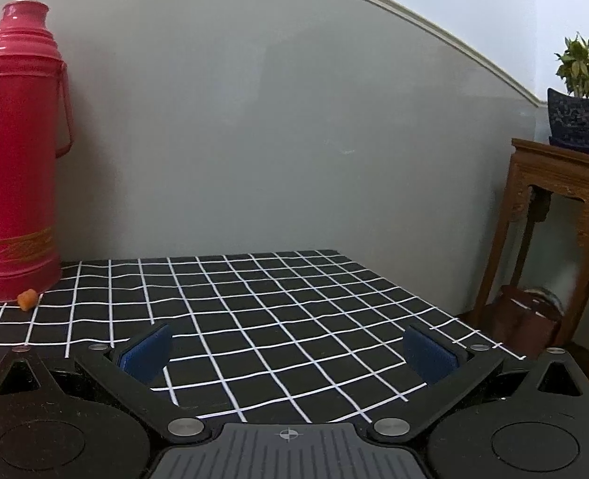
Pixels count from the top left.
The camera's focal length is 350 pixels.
**Roughly how far is the spot at (328, 152) from the spot at (350, 276) in the actual scene? Reply in plain English.**
distance from the spot at (328, 152) to the spot at (350, 276) is roughly 23.4 cm

**How far does the spot at (350, 276) lie from the point of view of this shot? Reply in plain English.**
The camera sees the spot at (350, 276) at a depth of 55.8 cm.

**Which one is less deep in the scene, the spot at (484, 15) or the spot at (181, 359)? Reply in plain English.**
In the depth comparison of the spot at (484, 15) and the spot at (181, 359), the closer one is the spot at (181, 359).

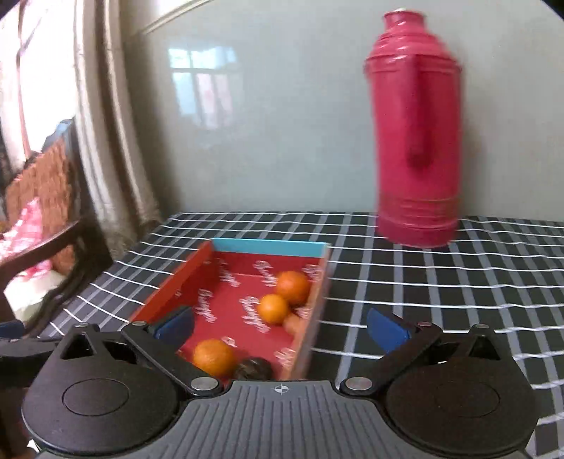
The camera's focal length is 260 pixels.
**Roughly how far is the spot at (364, 102) from the spot at (319, 302) in the actual scene? Reply in plain English.**
distance from the spot at (364, 102) to the spot at (319, 302) is roughly 36.5 cm

**How far does the spot at (206, 215) lie from the point of view of this shot? Reply in plain English.**
The camera sees the spot at (206, 215) at a depth of 59.5 cm.

**Which one is less deep in the scene, the spot at (344, 208) or the spot at (319, 302)? Reply in plain English.**
In the depth comparison of the spot at (344, 208) and the spot at (319, 302), the closer one is the spot at (319, 302).

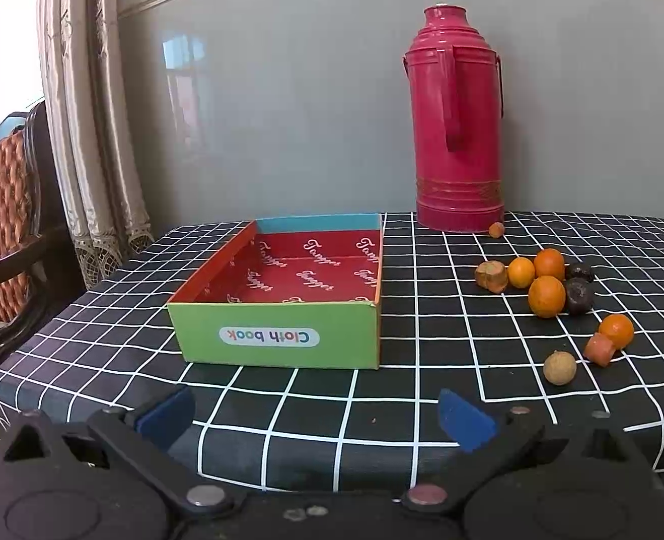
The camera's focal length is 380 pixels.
**Roughly how far is the spot at (619, 449) from the spot at (421, 456) in the actual scene? Reply in plain English.**
distance from the spot at (619, 449) to the spot at (421, 456) is roughly 14.4 cm

**How far does the spot at (421, 456) lie from the point of view of this shot? Reply in plain English.**
The camera sees the spot at (421, 456) at a depth of 19.1 cm.

**Which one is less deep in the scene, the spot at (190, 496) or the spot at (370, 484)? Reply in plain English.**
In the depth comparison of the spot at (190, 496) and the spot at (370, 484), the closer one is the spot at (190, 496).

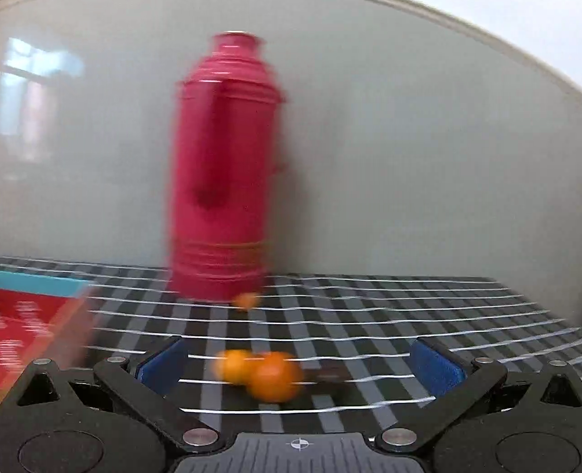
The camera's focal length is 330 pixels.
**Roughly how far is the spot at (290, 277) from the spot at (437, 193) in the actual scene? Reply in plain English.**
distance from the spot at (290, 277) to the spot at (437, 193) is roughly 32.0 cm

**How far does the spot at (404, 80) lie from the point of view of this shot? Reply in plain English.**
The camera sees the spot at (404, 80) at a depth of 54.6 cm.

**Which one is less deep in the scene, the spot at (111, 291) or the spot at (316, 0)? Reply in plain English.**
In the depth comparison of the spot at (111, 291) and the spot at (316, 0), the closer one is the spot at (111, 291).

